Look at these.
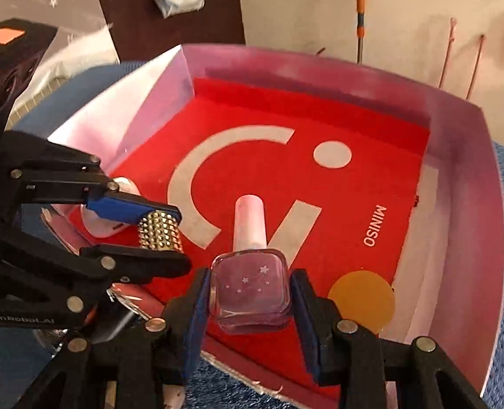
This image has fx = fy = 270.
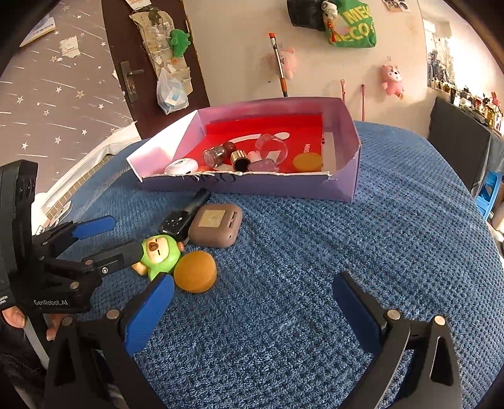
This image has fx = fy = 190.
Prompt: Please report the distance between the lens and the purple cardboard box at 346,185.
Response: About 17.2 cm

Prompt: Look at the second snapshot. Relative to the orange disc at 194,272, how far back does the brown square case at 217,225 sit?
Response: About 3.1 cm

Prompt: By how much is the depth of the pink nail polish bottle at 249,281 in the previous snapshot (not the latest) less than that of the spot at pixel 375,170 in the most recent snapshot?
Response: 10.8 cm

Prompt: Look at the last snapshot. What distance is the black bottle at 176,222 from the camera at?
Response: About 18.9 cm

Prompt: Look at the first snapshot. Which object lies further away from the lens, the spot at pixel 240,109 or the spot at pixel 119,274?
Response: The spot at pixel 240,109

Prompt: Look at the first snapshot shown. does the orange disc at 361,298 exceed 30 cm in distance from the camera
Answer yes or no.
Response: No

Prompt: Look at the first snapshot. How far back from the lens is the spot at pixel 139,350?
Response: About 6.4 cm

